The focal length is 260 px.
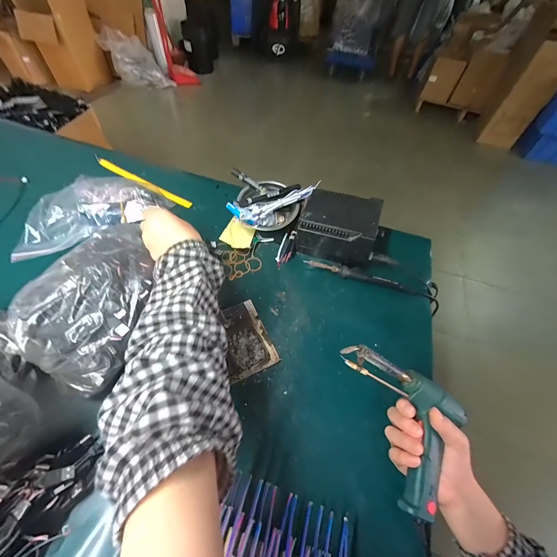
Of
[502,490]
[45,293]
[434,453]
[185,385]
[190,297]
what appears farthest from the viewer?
[502,490]

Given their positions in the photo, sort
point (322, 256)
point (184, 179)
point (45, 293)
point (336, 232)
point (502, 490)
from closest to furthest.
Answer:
point (45, 293) < point (336, 232) < point (322, 256) < point (184, 179) < point (502, 490)

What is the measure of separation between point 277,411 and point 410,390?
0.181m

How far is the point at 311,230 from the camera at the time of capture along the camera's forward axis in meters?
0.471

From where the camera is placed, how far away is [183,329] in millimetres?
254

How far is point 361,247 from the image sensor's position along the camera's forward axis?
0.459 metres

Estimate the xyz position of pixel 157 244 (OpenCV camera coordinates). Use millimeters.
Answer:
(-177, -51, 380)

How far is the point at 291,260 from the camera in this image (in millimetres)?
520

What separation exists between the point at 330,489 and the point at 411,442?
12.7cm

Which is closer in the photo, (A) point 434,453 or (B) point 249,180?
(A) point 434,453

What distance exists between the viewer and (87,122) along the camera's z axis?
38.85 inches

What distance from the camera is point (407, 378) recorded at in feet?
1.005

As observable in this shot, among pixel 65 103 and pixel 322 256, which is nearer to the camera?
pixel 322 256

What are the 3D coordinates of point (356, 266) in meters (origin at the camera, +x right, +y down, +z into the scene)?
(0.152, -0.024, 0.504)

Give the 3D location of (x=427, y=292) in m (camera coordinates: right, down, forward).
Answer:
(0.279, 0.026, 0.485)

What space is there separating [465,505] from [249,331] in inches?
13.34

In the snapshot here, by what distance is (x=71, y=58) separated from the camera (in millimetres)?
1933

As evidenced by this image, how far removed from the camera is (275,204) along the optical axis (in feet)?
1.690

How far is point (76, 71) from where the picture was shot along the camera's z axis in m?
1.971

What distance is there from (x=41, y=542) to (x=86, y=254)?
328 millimetres

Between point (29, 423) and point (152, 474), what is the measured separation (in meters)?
0.227

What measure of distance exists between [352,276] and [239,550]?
0.407 meters

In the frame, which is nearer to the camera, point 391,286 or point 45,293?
point 45,293
